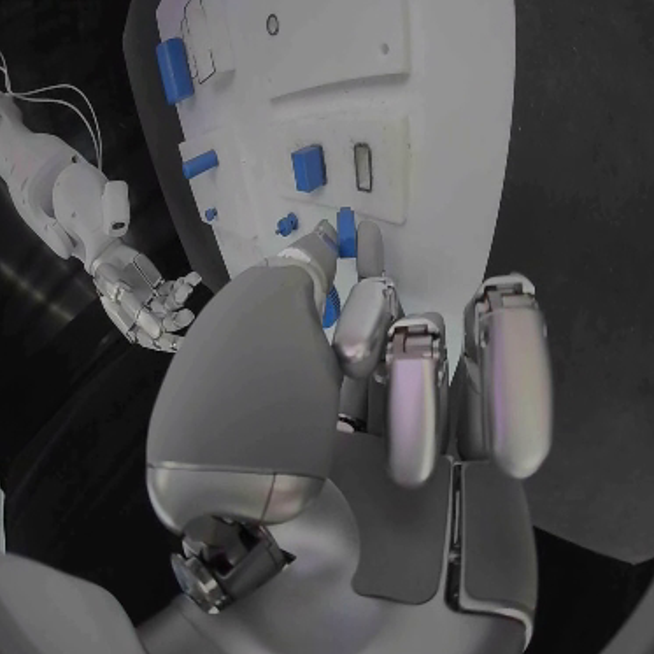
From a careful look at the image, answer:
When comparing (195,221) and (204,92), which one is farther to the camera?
(195,221)

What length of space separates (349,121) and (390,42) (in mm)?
43

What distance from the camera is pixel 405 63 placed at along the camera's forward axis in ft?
0.257

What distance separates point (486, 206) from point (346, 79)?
0.300 ft

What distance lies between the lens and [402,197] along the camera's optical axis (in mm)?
121

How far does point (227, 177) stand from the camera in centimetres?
22.6

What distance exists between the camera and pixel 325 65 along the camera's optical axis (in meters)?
0.099

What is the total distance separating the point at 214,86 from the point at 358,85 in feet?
0.562

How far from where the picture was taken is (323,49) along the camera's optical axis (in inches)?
3.69

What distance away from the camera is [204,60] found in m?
0.133

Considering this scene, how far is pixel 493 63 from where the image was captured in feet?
0.191

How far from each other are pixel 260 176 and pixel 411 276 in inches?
6.28

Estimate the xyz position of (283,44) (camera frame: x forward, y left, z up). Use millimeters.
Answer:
(104, 29, 141)

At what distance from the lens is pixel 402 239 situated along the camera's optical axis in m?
0.145

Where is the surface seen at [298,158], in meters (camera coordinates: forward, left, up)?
(0.129, 0.017, 0.082)

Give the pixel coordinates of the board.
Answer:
(428,28)

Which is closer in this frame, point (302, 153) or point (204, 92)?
point (302, 153)

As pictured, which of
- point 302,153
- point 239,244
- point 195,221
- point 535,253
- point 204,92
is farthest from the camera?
point 195,221
